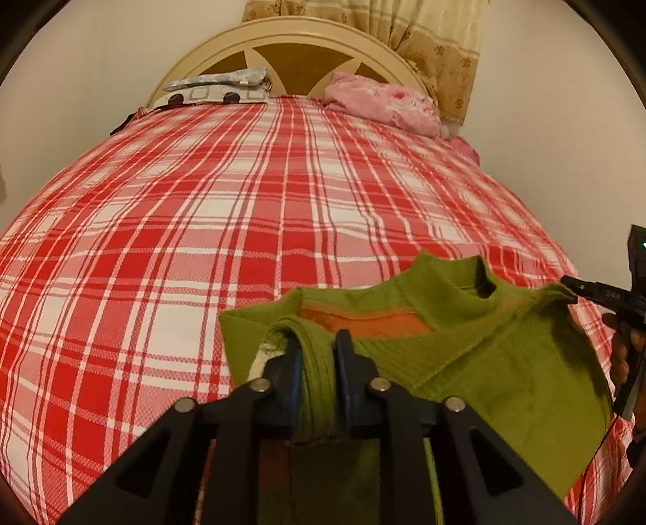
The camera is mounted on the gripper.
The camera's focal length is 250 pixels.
### Where in the image can you see a green knitted sweater?
(x=505, y=364)

### Find a folded patterned cloth. Give the pixel, then the depth in m.
(x=218, y=85), 0.82 meters

### So how far away from us is the red plaid bed at pixel (x=202, y=242) in this picture? A rough figure will do.
~0.22 meters.

### How far is the pink pillow from where the picture was taken? A rough figure will do.
~0.87 meters.

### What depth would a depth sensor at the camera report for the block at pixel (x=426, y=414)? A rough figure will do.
I don't see any block in this image.

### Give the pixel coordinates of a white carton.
The camera can't see the white carton from here.

